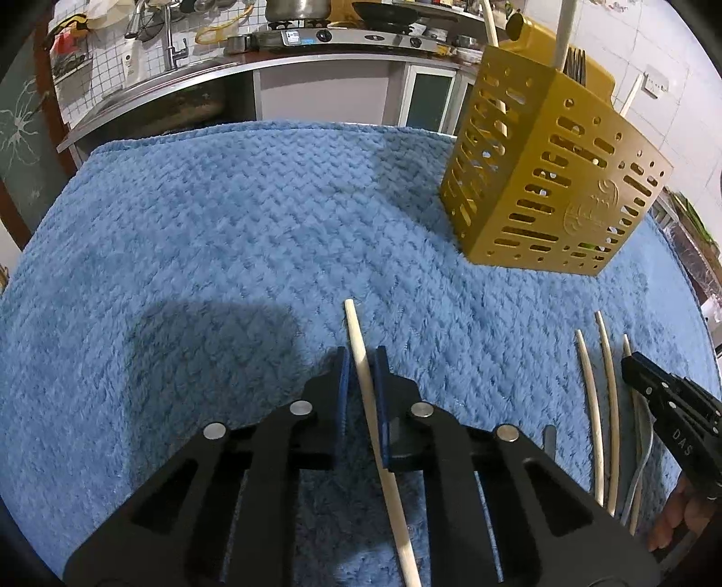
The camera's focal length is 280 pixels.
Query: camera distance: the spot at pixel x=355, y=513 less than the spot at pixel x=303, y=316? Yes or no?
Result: Yes.
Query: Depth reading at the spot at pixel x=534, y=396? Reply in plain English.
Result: Depth: 12.0 cm.
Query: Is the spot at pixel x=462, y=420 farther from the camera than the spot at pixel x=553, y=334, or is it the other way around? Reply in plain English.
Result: My answer is the spot at pixel x=553, y=334.
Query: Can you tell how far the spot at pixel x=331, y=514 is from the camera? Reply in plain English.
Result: Around 8.4 cm.
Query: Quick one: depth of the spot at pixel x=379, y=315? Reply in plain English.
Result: 14.0 cm or so.
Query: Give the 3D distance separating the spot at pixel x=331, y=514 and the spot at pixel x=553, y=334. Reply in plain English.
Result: Roughly 15.8 cm.
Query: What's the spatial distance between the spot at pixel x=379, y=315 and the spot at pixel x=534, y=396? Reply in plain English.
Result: ~9.6 cm
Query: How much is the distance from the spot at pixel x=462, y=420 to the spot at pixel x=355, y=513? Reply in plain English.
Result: I'd say 6.3 cm.
